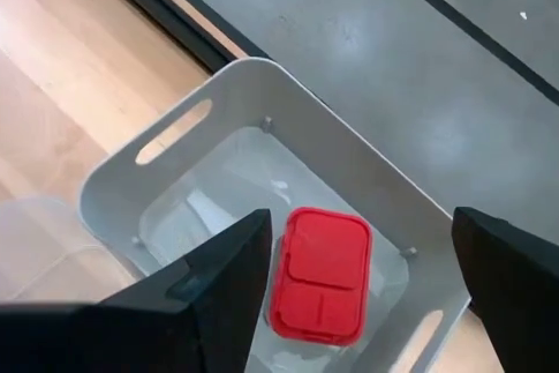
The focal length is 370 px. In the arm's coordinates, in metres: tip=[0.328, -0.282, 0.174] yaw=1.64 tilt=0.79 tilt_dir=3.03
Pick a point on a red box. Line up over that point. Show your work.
Red box: pixel (323, 274)
Spot straight below the gripper: (310, 272)
Offset right in the image ≈ 0.006 m
Offset up in the image ≈ 0.000 m
Image right, in the arm's axes = (cos(yaw), sin(yaw)) = (cos(1.64), sin(1.64)) = (-0.069, 0.998)
Image up, in the arm's axes = (-sin(yaw), cos(yaw)) = (-0.998, -0.069)
Move = offset right · image right + offset up · image up = 0.006 · (-0.069, 0.998) + 0.000 · (-0.998, -0.069) = (0.000, 0.006) m
Target = tip + move = (0.328, -0.282) + (0.000, 0.006) = (0.328, -0.276) m
Length of the move = √(0.000² + 0.006²) = 0.006 m
Lined up already (within 0.02 m)? 0.006 < 0.02, so yes
